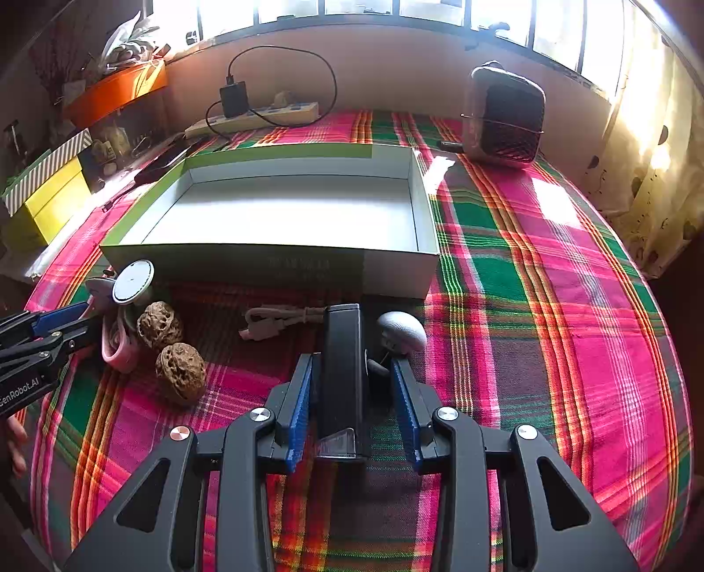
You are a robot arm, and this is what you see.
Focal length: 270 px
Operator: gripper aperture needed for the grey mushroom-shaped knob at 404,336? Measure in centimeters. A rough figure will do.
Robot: About 2 cm
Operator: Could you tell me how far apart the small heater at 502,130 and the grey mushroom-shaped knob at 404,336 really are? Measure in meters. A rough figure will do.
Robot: About 0.30 m
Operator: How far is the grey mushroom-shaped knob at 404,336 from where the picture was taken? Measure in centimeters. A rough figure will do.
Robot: About 11 cm
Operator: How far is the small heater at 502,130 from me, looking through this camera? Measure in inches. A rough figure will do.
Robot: About 10 in
